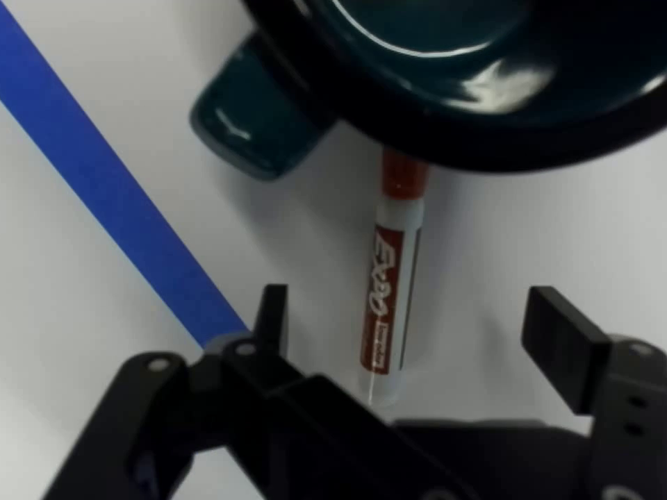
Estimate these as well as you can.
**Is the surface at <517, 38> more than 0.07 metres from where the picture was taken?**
Yep

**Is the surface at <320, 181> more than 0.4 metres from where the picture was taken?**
Nope

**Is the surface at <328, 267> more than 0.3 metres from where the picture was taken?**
Nope

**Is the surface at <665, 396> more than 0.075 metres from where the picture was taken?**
Yep

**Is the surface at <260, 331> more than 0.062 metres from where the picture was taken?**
Yep

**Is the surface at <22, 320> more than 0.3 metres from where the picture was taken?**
Nope

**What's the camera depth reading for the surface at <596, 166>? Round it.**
0.19 metres

